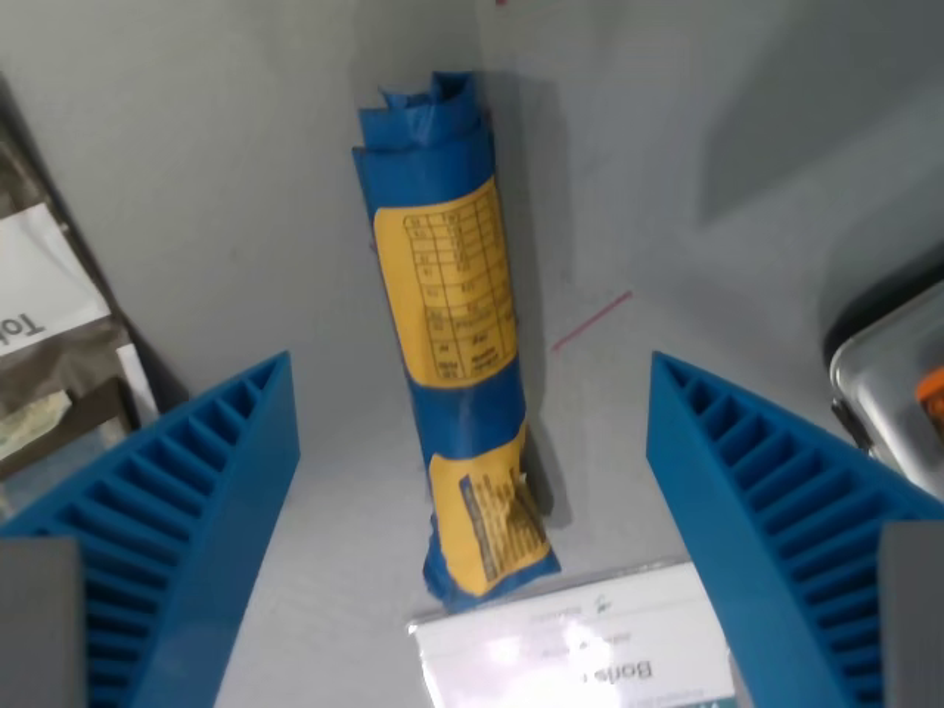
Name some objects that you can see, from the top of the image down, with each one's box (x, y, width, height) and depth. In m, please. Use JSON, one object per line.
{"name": "blue rolled snack wrapper", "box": [354, 74, 205, 535], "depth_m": 0.211}
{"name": "metal tin", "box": [829, 283, 115, 216], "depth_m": 0.246}

